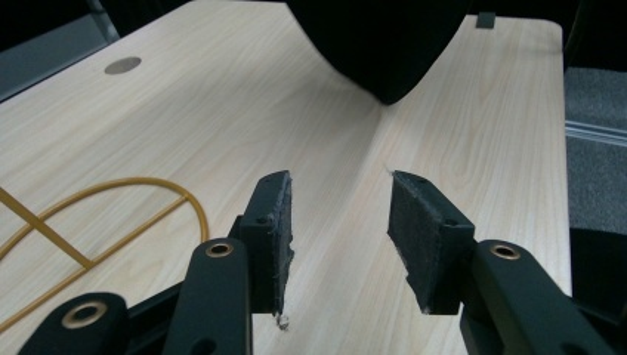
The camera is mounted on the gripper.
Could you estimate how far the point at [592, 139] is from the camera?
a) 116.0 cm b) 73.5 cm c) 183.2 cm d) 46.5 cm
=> a
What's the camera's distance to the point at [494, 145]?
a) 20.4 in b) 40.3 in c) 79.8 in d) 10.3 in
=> d
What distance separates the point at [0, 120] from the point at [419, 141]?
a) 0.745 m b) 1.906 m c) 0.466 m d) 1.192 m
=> c
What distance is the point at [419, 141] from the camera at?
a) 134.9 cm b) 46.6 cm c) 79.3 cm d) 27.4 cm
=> d
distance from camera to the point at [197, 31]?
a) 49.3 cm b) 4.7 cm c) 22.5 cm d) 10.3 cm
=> a
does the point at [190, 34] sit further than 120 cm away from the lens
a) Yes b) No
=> b
